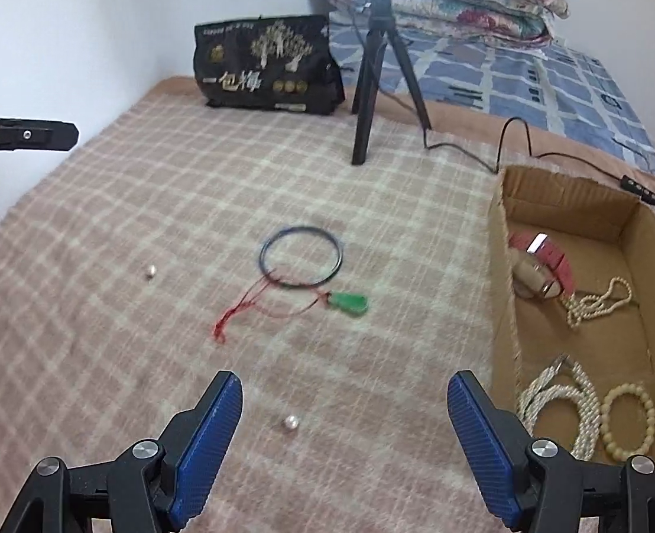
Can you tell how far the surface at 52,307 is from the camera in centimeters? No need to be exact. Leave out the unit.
29

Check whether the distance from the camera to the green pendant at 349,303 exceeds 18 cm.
Yes.

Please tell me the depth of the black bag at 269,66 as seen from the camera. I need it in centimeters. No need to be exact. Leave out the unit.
47

